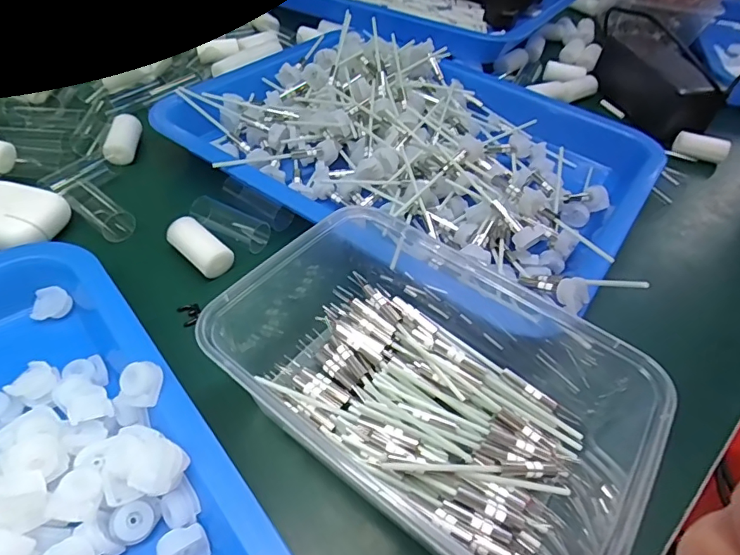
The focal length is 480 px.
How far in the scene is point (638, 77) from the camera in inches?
18.24

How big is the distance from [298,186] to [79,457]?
20.8 cm

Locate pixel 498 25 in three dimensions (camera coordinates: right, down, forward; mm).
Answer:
(148, -289, 548)

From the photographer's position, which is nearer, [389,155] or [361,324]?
[361,324]

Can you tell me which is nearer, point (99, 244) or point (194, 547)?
point (194, 547)

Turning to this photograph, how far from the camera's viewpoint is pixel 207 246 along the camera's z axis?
0.284 metres

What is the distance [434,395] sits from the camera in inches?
9.07

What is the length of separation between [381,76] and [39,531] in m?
0.336

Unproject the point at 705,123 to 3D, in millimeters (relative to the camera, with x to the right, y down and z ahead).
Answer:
(307, -140, 437)

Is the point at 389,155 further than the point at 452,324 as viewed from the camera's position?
Yes

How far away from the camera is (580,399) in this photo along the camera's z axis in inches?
9.49

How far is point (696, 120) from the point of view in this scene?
0.433m

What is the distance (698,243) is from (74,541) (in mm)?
410

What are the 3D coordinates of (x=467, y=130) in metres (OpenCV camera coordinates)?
(0.081, -0.123, 0.400)

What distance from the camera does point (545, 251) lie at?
0.989 ft

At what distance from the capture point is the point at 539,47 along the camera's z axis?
21.29 inches

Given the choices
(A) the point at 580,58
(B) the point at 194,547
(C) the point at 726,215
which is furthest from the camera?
(A) the point at 580,58

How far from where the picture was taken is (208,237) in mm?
288

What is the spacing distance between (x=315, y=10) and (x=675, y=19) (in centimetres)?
45.8

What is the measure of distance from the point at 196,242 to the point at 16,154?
0.519 feet

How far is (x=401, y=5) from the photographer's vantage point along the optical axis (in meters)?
0.590

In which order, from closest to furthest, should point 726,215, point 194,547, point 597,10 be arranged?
point 194,547 → point 726,215 → point 597,10

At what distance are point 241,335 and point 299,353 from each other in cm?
3.7
